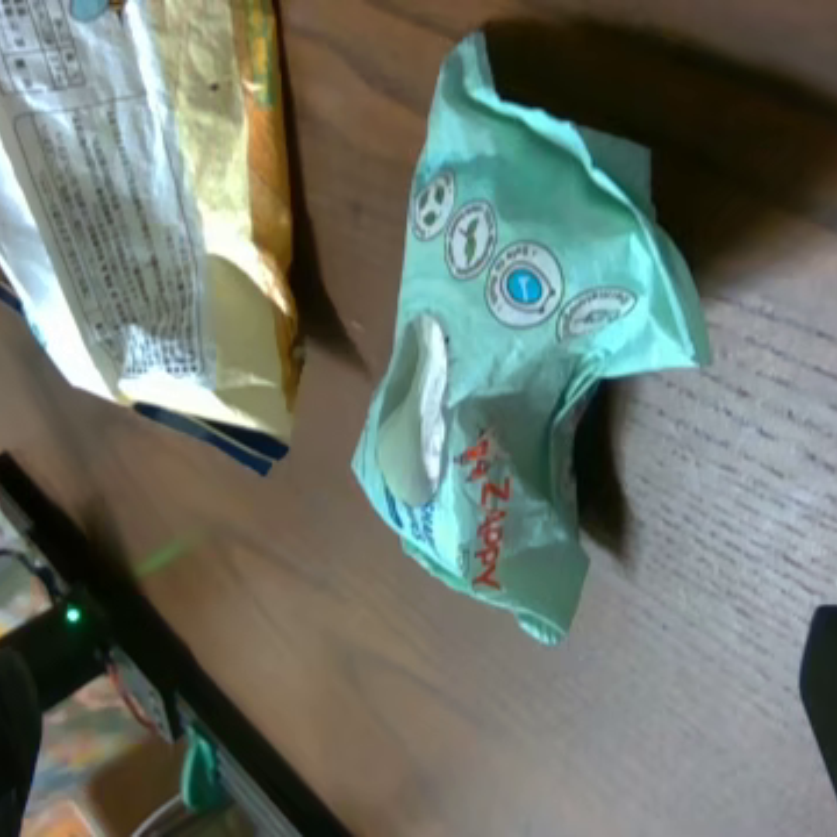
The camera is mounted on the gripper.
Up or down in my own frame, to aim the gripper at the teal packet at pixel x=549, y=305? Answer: up
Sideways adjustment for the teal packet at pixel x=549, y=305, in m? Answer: right by 0.025 m
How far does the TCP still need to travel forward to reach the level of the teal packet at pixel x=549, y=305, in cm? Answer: 4.9 cm
